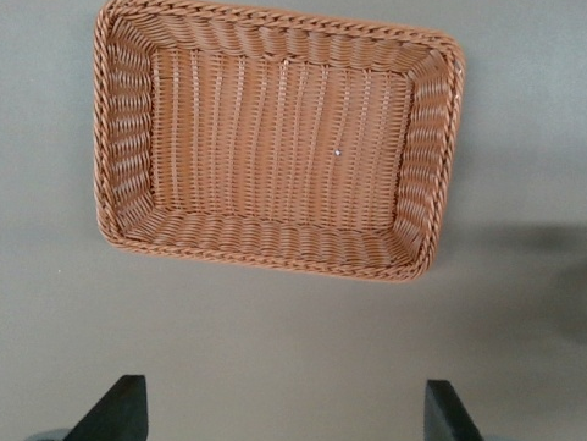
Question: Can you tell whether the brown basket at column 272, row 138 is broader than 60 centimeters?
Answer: no

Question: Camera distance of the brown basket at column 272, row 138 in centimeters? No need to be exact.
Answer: approx. 51 centimeters

